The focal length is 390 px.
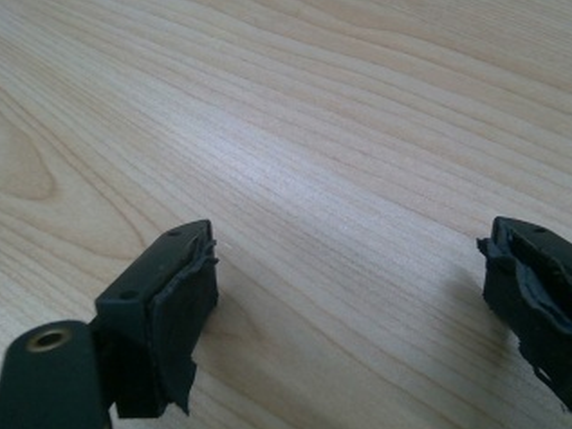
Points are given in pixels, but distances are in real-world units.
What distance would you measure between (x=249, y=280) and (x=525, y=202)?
0.287 feet

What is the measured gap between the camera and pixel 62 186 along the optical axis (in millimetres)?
129

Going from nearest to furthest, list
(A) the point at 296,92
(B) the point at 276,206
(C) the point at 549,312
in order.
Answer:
(C) the point at 549,312, (B) the point at 276,206, (A) the point at 296,92

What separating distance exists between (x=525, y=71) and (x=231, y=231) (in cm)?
12.6

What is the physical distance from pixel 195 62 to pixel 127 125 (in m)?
0.037

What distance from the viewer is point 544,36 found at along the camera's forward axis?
0.150 meters

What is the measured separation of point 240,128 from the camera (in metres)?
0.136

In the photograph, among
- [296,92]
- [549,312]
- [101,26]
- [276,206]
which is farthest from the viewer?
[101,26]

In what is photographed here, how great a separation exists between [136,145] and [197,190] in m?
0.029

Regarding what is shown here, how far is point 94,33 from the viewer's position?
0.168 meters

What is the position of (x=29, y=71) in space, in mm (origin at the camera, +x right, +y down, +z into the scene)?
(-98, -55, 158)

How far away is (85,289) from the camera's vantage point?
0.367 ft

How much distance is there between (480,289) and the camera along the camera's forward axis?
0.344 ft

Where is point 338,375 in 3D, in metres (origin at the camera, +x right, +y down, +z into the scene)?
(0.013, 0.040, 0.097)

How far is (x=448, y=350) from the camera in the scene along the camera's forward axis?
0.098 meters

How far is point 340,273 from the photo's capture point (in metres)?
0.110

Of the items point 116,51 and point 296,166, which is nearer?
point 296,166

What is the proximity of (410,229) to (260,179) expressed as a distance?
1.93 inches

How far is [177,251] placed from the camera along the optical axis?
77mm

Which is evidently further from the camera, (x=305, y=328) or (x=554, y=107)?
(x=554, y=107)

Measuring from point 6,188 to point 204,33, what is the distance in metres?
0.092

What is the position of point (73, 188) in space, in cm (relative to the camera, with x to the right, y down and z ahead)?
(-6.6, -0.8, 12.9)
